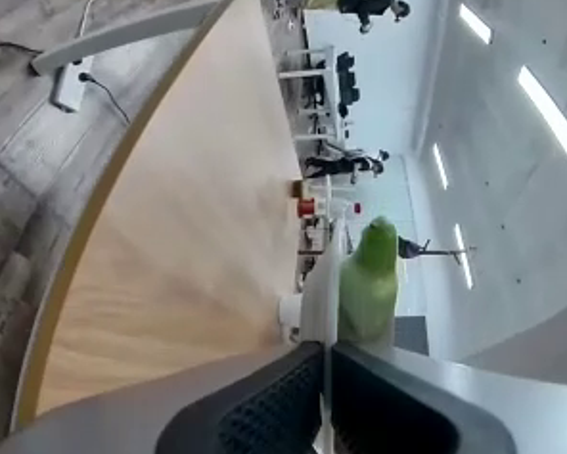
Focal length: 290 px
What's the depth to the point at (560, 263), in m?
2.55 m.

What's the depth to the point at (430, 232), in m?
5.23 m.

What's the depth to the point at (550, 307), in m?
2.72 m.

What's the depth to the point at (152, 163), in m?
0.29 m.

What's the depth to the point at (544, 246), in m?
2.84 m.

